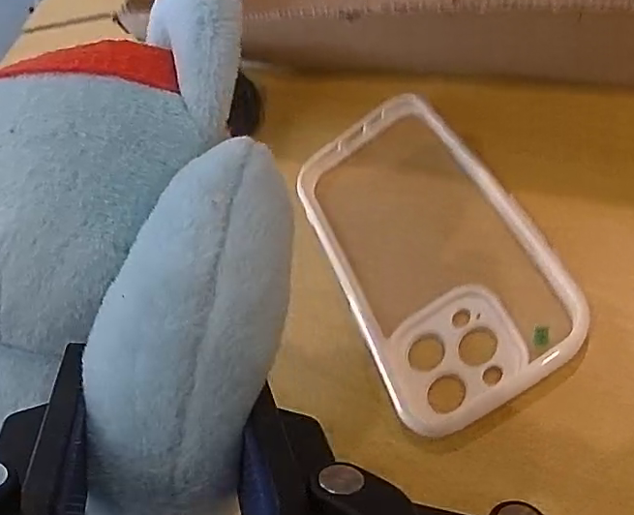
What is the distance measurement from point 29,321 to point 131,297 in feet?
0.100

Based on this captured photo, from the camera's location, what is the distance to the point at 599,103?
226 mm

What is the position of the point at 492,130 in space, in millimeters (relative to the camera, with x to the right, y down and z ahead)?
(78, -52, 249)

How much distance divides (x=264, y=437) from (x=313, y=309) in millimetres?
161

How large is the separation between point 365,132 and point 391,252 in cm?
6.6

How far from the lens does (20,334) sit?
110 mm

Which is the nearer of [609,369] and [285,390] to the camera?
[609,369]

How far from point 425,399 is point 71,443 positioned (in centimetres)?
14.8

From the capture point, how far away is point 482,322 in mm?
213

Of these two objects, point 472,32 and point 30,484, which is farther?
point 472,32

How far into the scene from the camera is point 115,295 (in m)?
0.099

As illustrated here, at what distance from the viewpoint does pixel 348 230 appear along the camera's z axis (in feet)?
0.867

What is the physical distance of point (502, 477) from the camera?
18.6 centimetres

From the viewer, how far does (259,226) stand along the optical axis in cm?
10.3

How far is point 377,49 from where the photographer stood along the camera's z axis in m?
0.257

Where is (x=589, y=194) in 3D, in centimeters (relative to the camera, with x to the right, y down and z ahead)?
(10.7, -2.1, 21.4)

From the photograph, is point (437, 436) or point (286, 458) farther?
point (437, 436)

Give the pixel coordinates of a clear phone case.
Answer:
(440, 261)
